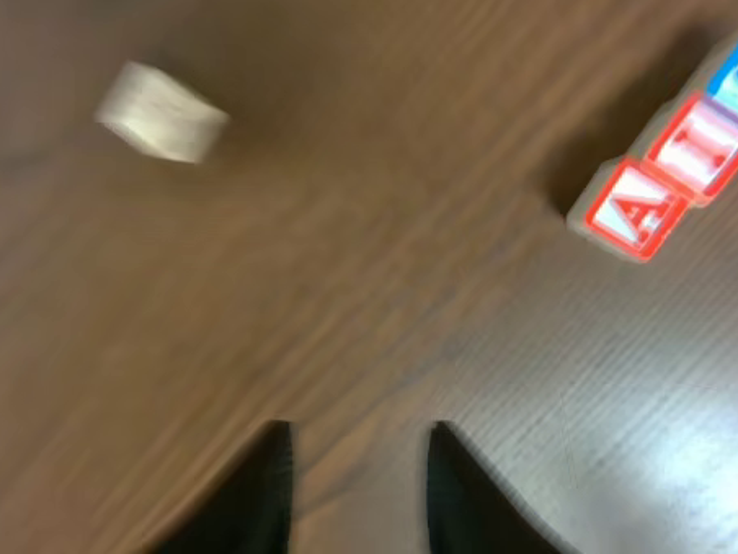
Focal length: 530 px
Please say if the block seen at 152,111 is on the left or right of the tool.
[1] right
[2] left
2
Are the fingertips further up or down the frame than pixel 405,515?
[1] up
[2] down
1
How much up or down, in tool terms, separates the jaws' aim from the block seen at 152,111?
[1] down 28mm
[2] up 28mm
2
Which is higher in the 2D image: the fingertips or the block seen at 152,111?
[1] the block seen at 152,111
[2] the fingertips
1
